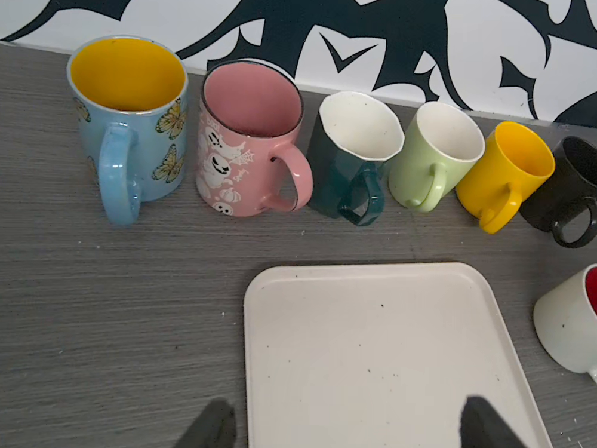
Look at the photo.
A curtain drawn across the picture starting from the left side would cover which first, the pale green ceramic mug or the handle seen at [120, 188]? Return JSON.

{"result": "the handle"}

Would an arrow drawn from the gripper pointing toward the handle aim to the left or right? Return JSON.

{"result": "left"}

